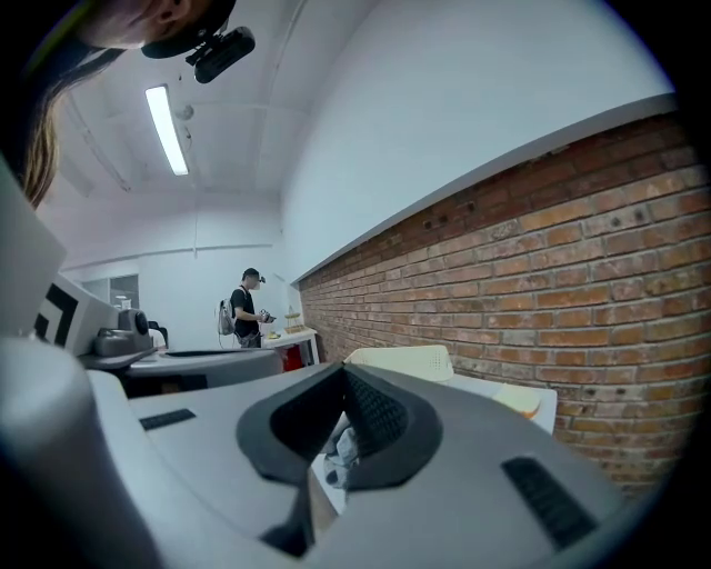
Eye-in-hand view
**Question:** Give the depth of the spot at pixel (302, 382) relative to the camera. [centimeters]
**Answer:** 8 centimeters

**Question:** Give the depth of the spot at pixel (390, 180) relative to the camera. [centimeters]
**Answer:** 61 centimeters

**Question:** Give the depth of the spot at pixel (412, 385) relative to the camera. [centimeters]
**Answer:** 8 centimeters

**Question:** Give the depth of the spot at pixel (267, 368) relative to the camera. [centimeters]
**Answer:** 11 centimeters

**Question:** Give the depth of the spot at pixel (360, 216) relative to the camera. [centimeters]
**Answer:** 82 centimeters

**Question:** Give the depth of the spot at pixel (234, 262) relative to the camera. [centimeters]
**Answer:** 225 centimeters

